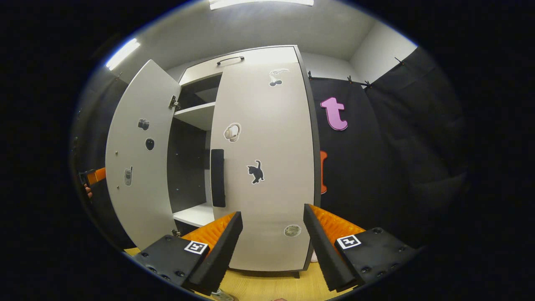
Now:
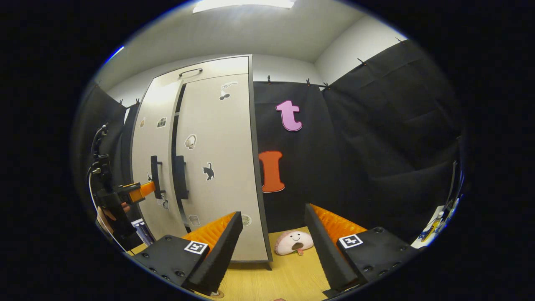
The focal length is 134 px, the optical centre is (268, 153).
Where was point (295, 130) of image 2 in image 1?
[341, 129]
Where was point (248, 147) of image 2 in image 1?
[307, 142]
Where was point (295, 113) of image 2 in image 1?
[340, 111]
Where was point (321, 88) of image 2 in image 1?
[363, 87]
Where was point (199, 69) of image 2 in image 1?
[241, 57]
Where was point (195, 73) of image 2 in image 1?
[236, 61]
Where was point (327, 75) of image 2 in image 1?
[364, 74]
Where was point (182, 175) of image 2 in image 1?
[219, 175]
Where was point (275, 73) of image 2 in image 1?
[313, 70]
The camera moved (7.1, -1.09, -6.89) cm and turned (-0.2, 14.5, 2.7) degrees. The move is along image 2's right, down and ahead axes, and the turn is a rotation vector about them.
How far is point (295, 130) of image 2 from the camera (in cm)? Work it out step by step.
In image 1: (341, 129)
Lens distortion: too large to triangulate
Estimated depth ≈ 99.0 cm
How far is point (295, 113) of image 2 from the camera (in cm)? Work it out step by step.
In image 1: (340, 111)
Lens distortion: too large to triangulate
Estimated depth ≈ 101.0 cm
